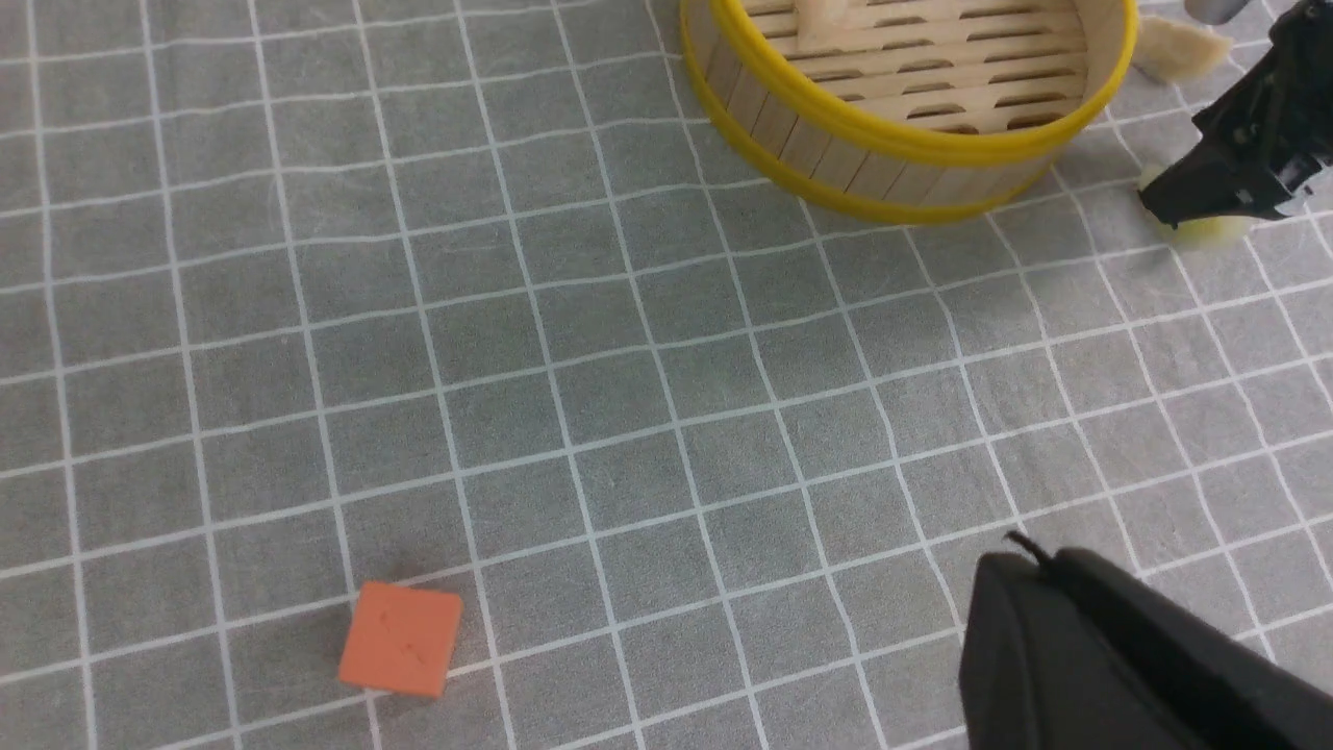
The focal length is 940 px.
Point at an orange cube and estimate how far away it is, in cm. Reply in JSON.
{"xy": [404, 621], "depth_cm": 34.5}
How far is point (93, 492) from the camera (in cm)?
36.9
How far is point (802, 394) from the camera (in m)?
0.439
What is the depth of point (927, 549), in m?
0.426
